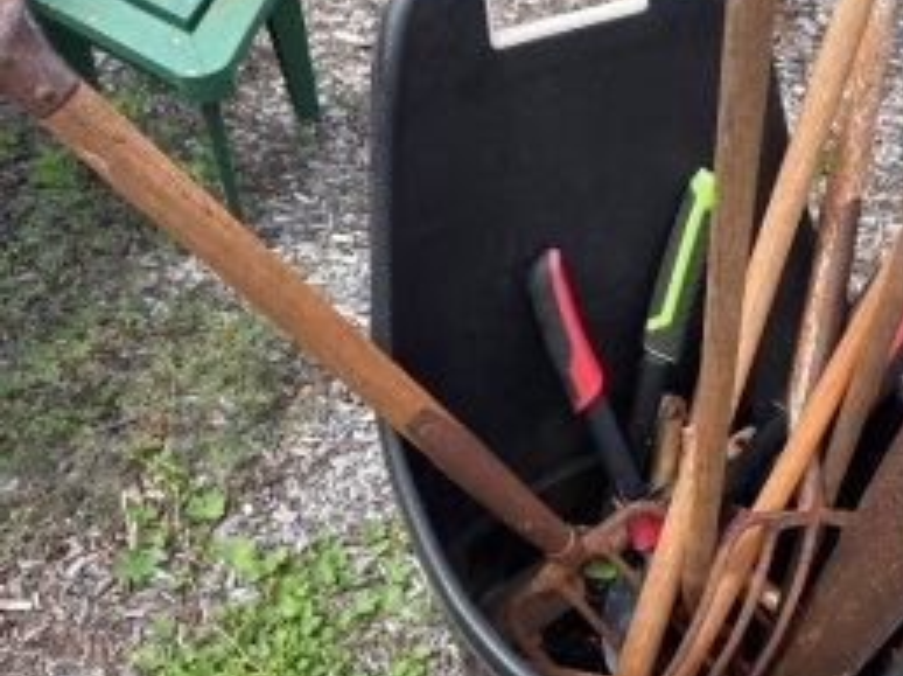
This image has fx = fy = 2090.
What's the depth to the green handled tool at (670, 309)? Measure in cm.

Estimated at 172.8 cm.

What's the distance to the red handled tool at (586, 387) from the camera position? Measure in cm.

Roughly 168.8 cm from the viewpoint.

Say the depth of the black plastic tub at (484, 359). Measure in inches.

Its depth is about 66.6 in.

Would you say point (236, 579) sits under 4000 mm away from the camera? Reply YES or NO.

YES

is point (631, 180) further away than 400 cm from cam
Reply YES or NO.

NO

